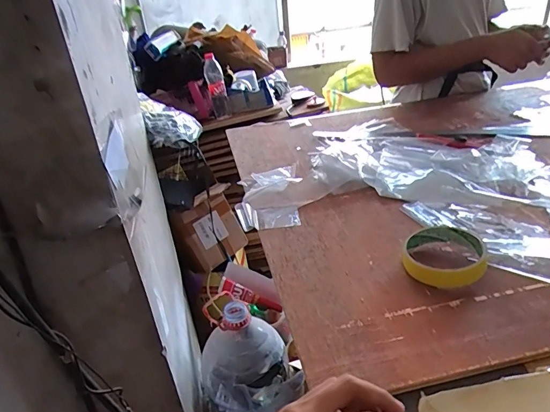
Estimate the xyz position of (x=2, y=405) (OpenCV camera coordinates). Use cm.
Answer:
(-40.4, 29.6, 60.1)

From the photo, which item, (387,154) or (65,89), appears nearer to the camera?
(65,89)

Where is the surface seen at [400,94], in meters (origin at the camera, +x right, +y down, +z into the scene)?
(0.342, -0.303, 1.102)

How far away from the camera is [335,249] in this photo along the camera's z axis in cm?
49.8

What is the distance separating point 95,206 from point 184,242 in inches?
24.43

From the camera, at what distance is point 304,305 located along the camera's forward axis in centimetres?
41.3

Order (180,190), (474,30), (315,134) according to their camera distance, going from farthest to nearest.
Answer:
1. (180,190)
2. (474,30)
3. (315,134)

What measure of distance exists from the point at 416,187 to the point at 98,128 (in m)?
0.519

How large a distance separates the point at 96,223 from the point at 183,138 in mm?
484

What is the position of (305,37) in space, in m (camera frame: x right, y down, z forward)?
(0.199, -1.093, 2.618)

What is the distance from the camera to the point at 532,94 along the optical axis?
97.0cm

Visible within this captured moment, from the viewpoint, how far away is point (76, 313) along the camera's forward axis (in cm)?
77.8

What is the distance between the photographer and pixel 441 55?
3.188 feet

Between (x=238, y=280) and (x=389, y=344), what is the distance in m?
1.062

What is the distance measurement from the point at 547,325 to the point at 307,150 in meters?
0.527

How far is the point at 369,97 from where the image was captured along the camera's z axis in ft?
7.812

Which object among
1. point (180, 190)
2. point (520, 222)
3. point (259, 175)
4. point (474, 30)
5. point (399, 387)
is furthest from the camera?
point (180, 190)

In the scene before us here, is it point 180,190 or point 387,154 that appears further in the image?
point 180,190

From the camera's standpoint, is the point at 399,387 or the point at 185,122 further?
the point at 185,122

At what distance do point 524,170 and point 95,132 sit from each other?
26.27 inches

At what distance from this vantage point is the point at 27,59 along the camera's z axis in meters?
0.586

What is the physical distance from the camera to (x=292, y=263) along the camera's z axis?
474 mm

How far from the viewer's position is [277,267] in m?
0.473
